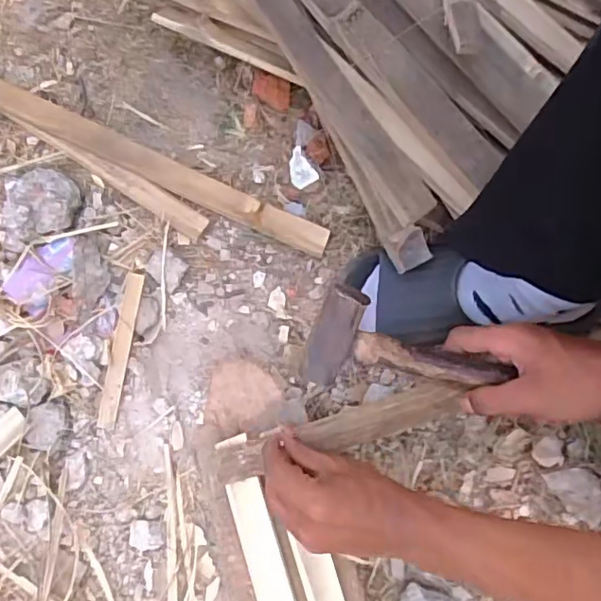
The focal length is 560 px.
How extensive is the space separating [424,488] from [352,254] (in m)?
0.245

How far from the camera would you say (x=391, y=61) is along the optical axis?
1.812ft

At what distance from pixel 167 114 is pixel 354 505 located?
1.621 ft

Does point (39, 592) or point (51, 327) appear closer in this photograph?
point (39, 592)

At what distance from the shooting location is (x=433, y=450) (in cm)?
55.5

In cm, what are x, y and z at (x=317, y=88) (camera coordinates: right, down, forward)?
(1.3, -19.6, 53.7)

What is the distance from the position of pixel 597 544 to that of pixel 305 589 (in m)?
0.234

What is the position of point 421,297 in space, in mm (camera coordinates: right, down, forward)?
(110, -2, 542)

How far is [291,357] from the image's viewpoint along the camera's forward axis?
23.24 inches

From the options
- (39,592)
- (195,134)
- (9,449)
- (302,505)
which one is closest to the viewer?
(302,505)

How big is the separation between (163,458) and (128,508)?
5.8 centimetres

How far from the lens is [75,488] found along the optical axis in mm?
525

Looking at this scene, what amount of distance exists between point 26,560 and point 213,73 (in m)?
0.570

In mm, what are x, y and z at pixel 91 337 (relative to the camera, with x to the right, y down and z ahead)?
(-221, 39, 567)

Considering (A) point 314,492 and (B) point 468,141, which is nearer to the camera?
(A) point 314,492

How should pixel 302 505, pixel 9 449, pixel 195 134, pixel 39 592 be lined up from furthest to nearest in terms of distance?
1. pixel 195 134
2. pixel 9 449
3. pixel 39 592
4. pixel 302 505

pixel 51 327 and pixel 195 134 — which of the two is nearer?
pixel 51 327

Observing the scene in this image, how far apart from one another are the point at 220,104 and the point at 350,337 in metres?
0.368

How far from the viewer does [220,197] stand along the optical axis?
24.40 inches

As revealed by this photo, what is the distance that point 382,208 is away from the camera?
21.07 inches

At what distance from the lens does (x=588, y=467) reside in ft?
1.779

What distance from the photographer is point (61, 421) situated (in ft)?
1.756

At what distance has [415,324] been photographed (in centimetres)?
53.9
